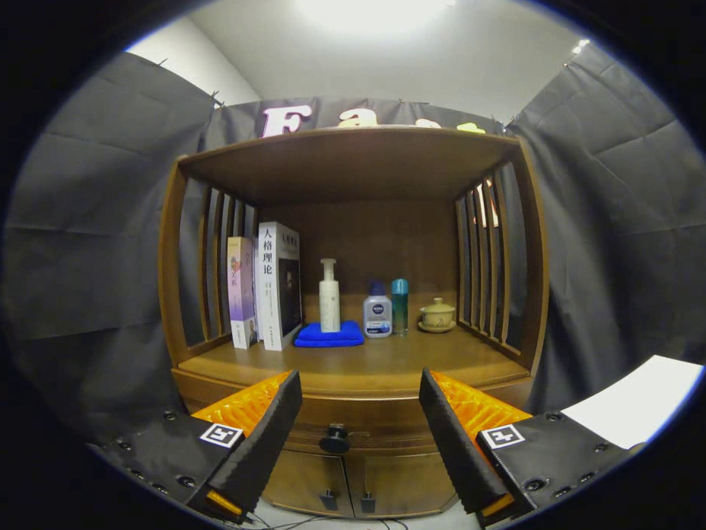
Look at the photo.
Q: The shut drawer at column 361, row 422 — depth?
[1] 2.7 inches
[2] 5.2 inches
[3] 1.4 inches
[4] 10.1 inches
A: [4]
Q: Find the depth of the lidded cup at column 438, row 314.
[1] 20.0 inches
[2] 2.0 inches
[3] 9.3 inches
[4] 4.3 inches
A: [1]
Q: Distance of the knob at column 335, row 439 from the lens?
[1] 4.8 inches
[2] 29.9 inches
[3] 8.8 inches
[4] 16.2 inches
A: [3]
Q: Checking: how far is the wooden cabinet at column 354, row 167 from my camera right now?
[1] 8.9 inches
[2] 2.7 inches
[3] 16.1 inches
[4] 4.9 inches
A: [3]
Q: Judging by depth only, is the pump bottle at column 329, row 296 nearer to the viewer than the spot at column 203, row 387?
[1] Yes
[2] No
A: [2]
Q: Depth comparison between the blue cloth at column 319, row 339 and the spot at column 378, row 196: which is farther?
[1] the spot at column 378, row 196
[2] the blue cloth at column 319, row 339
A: [1]
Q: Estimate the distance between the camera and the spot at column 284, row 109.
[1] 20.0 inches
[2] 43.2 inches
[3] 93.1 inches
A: [2]
